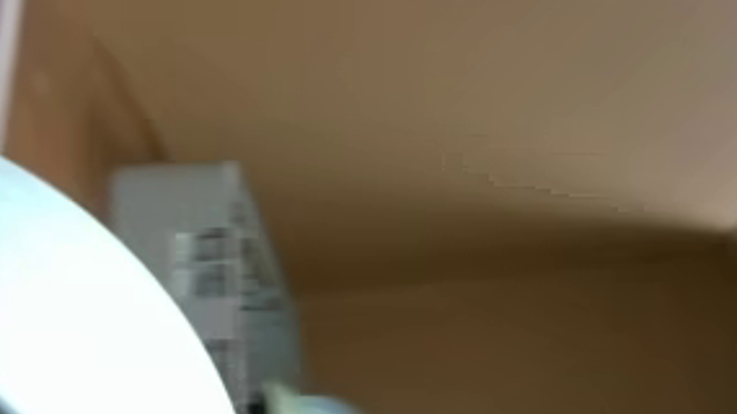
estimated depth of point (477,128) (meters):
0.871
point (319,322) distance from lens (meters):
1.229
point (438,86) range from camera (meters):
0.795
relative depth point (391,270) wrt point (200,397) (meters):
1.082
